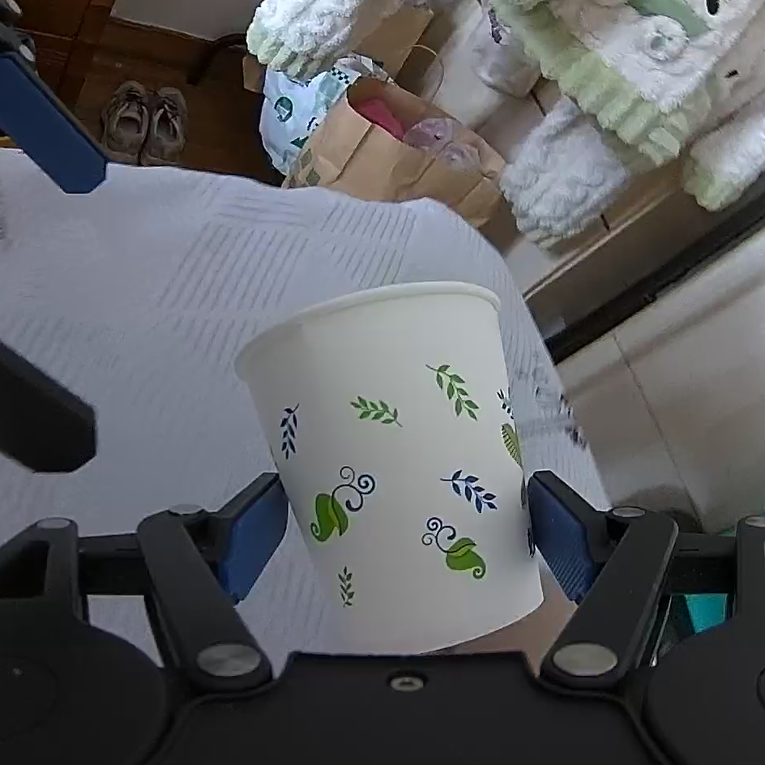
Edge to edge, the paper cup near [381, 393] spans 5.0cm.
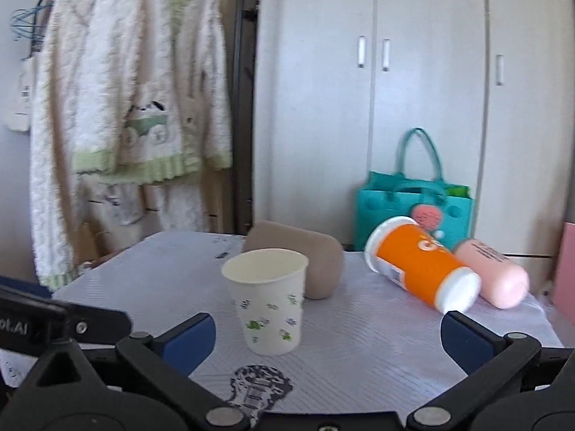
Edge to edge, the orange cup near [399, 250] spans 6.6cm.
